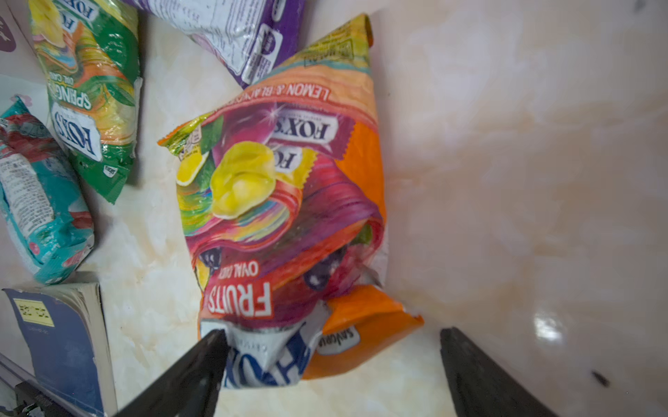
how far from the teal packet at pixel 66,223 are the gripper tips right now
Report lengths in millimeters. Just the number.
253
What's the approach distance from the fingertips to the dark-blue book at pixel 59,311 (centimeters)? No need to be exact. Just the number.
11
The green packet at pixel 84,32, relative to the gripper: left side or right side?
left
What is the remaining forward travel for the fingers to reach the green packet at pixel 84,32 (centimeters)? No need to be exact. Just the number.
13
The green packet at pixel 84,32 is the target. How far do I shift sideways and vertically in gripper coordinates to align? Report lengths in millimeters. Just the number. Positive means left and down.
(+161, -116)
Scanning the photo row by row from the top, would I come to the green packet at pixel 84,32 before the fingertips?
yes
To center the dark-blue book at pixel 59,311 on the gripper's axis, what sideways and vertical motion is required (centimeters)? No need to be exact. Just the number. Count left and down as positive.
(+28, +11)
